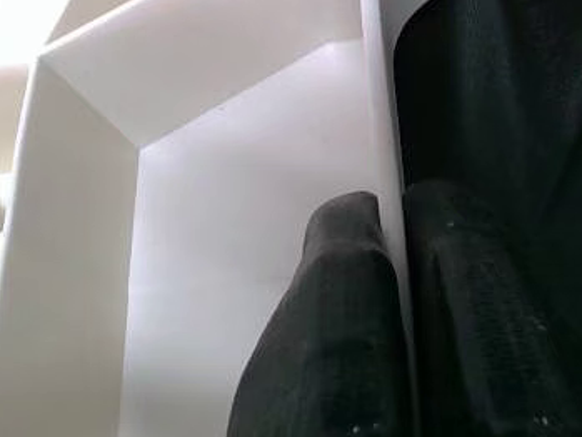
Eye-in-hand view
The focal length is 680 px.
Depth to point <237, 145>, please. 14.8 centimetres
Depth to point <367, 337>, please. 6.1 centimetres
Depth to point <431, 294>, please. 6.8 centimetres
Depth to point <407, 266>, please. 7.7 centimetres
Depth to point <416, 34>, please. 13.5 centimetres
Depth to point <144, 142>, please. 16.3 centimetres
